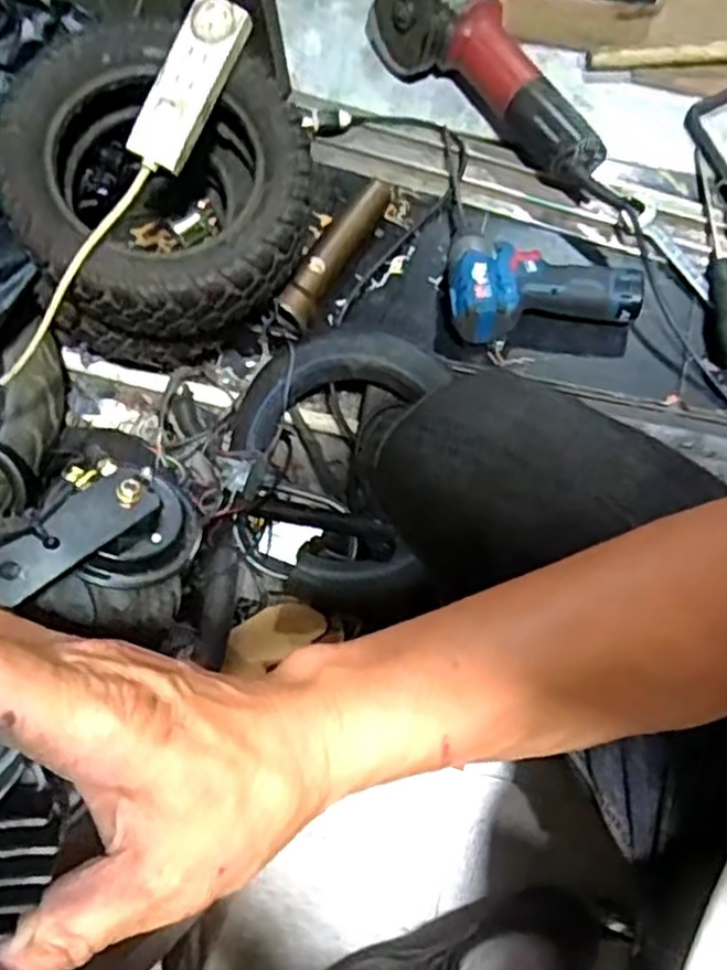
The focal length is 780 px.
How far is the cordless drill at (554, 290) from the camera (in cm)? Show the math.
Endpoints: (443, 278), (635, 319)
Physical size ~ 19.4 cm
Apparent size = sqrt((635 - 443)**2 + (319 - 278)**2) = 196 px
Depth = focal length * physical size / apparent size = 780 * 19.4 / 196 = 77.2 cm
